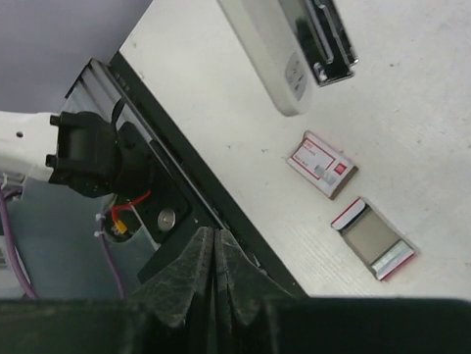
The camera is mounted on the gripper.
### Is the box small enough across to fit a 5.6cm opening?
yes

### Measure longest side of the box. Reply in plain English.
I make the box about 6.4cm.

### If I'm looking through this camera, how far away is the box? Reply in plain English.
It's about 38.2cm away.

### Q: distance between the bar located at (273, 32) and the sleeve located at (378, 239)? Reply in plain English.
roughly 26.0cm

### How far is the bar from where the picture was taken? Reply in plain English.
That's 13.7cm.

